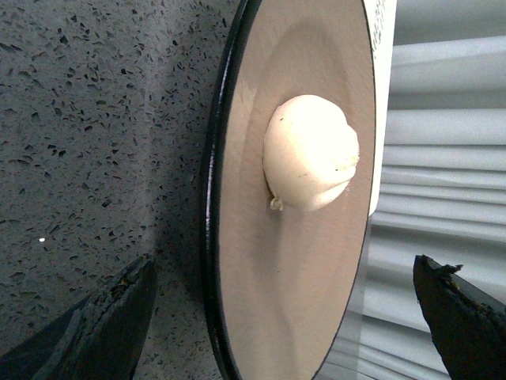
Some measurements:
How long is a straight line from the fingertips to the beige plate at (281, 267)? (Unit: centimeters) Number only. 8.8
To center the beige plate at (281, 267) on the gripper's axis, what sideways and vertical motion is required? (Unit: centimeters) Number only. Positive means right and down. (0.9, 6.1)
